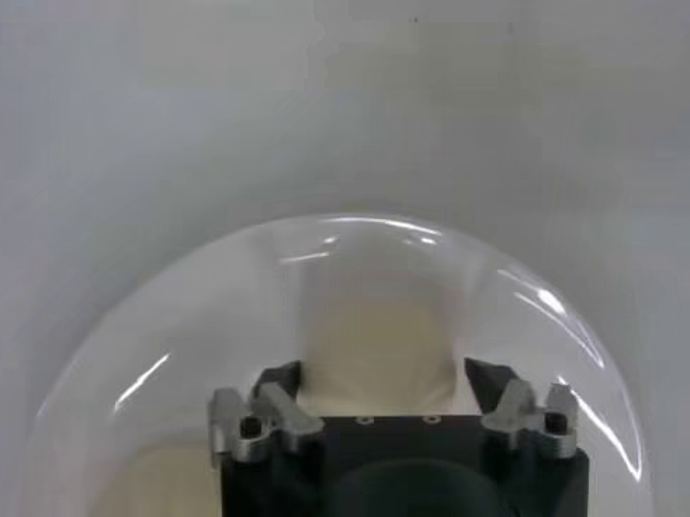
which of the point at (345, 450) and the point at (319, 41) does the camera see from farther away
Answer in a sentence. The more distant is the point at (319, 41).
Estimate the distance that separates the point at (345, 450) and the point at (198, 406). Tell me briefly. 116 millimetres or so.
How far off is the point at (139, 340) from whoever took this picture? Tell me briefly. Approximately 220 millimetres.
